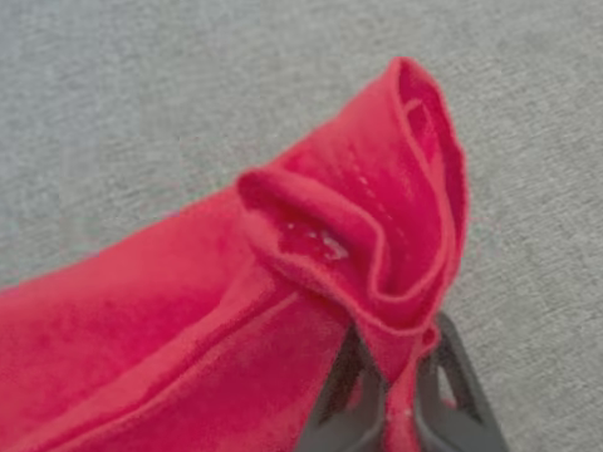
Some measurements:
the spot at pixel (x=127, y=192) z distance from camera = 16.4 centimeters
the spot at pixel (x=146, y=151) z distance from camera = 17.1 centimeters
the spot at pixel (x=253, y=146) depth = 16.8 centimeters
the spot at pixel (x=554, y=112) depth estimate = 16.6 centimeters
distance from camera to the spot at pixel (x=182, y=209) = 15.5 centimeters
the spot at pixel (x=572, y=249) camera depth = 14.2 centimeters
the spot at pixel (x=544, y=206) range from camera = 14.9 centimeters
